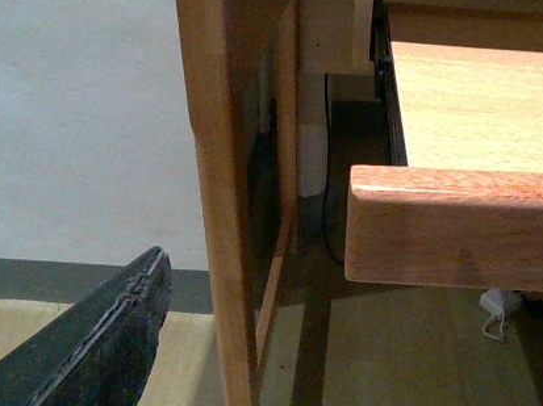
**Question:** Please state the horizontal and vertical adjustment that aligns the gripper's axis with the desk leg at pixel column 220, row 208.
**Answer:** Shift 109 mm to the left and 206 mm down.

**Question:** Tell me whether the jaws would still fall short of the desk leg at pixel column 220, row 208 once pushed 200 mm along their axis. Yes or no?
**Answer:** Yes.

